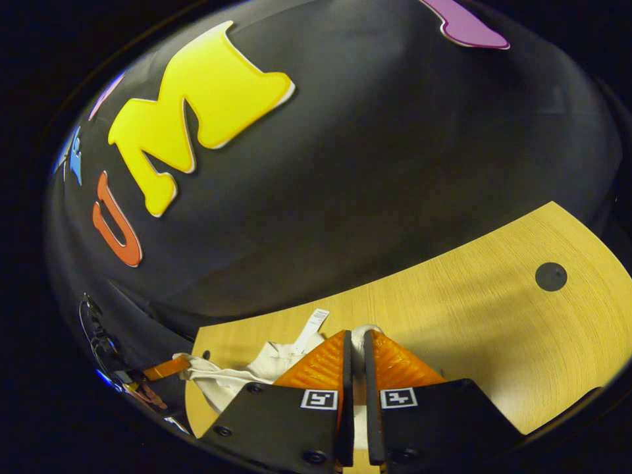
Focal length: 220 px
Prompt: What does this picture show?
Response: A gripper with orange fingers reaches over a light wooden table with white fabric on it, in front of a dark backdrop bearing colourful letters.

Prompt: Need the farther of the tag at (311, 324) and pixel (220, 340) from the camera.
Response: Pixel (220, 340).

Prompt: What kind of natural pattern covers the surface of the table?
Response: Woodgrain

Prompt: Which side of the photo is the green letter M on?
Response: The letter M is yellow, not green, and it is on the left side.

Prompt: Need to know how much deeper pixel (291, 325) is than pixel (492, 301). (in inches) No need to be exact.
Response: 8 in.

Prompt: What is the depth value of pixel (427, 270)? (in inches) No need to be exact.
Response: 13 in.

